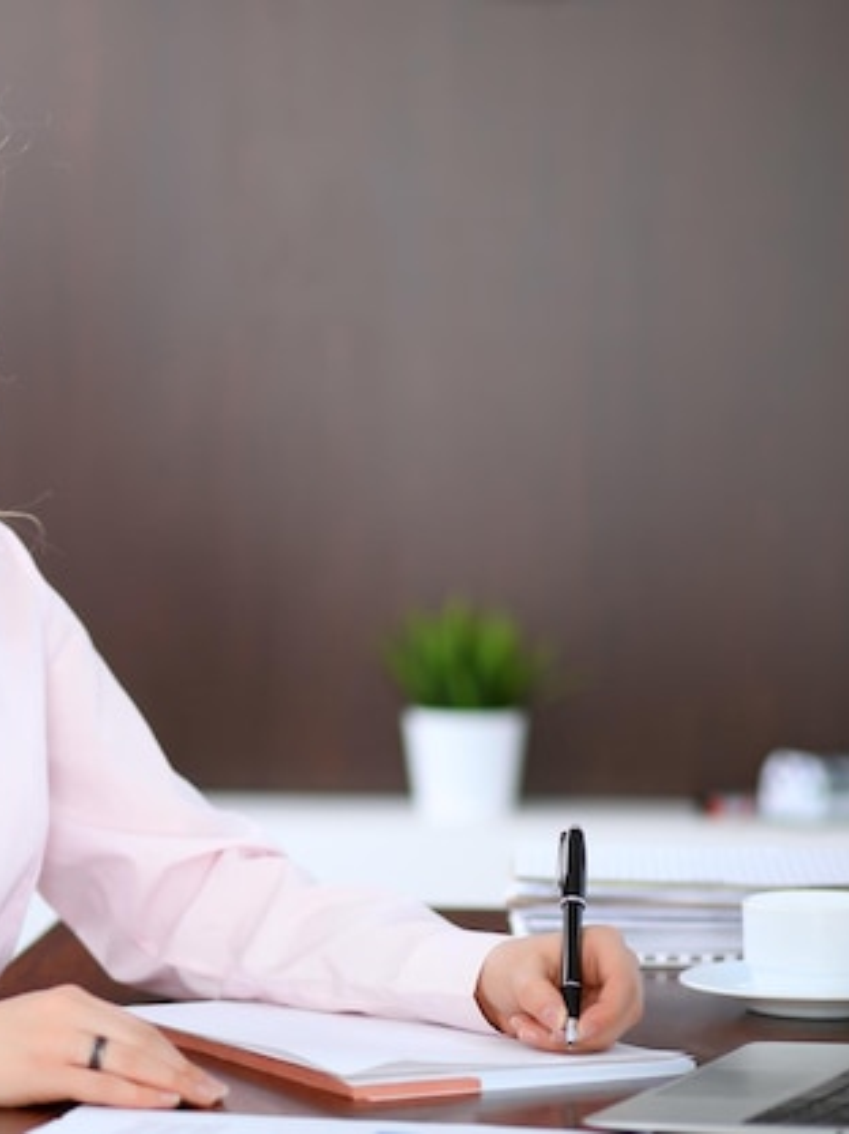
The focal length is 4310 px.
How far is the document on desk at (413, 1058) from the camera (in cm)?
210.5
